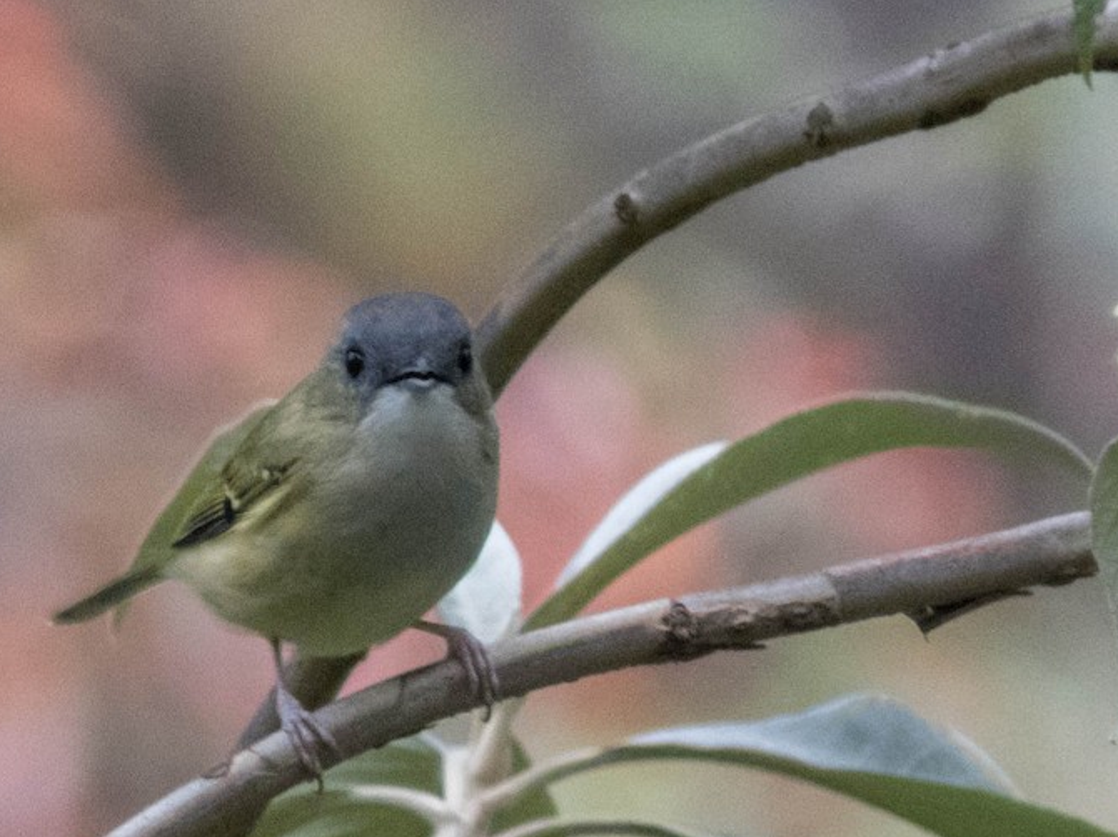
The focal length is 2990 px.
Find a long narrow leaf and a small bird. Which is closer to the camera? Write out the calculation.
Long narrow leaf: at (900, 779), depth ~ 40.2 cm
Small bird: at (341, 502), depth ~ 47.0 cm
Compare the depths: 40.2 < 47.0
Answer: long narrow leaf
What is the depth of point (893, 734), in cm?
41.9
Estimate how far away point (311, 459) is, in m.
0.488
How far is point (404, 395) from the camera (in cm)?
47.0
